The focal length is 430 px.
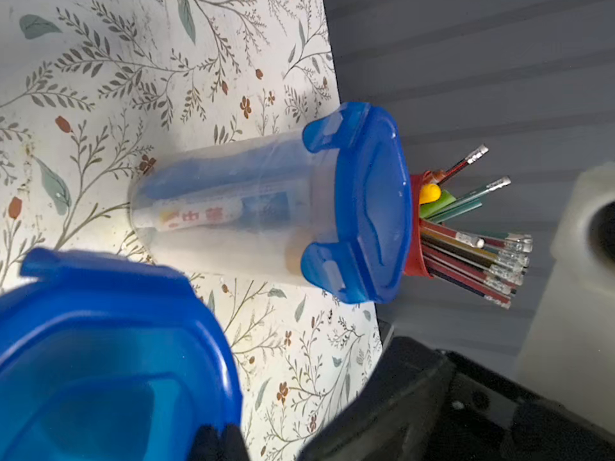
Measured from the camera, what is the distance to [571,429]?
137 millimetres

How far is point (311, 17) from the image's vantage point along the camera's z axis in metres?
0.480

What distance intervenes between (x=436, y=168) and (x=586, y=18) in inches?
7.89

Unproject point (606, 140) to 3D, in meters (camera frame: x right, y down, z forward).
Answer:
(0.302, -0.092, 0.530)

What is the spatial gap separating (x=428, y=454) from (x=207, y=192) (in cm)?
14.7

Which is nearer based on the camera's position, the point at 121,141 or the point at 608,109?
the point at 121,141

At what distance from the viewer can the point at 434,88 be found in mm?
567

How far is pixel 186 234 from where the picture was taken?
0.788ft

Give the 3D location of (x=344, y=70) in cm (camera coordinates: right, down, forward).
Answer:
(4.4, -20.2, 59.3)

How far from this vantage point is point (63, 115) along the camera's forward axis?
207mm

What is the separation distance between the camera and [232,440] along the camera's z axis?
8.8cm

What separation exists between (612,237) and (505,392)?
5.3 cm

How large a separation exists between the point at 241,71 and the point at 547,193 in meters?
0.397

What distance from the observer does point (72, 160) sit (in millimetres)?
213

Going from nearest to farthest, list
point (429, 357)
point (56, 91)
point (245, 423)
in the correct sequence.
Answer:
point (429, 357) < point (56, 91) < point (245, 423)

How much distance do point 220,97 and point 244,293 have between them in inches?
6.03

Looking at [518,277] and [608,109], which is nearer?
[518,277]

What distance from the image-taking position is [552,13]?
0.500 meters

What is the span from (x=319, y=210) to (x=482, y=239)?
261 mm

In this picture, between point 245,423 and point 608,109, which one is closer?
point 245,423

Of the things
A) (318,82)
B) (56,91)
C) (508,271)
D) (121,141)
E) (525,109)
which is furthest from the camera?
(525,109)

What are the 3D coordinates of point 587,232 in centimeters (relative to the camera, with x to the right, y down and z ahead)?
(7.1, 0.0, 13.5)

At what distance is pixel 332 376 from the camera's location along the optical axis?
0.523 metres
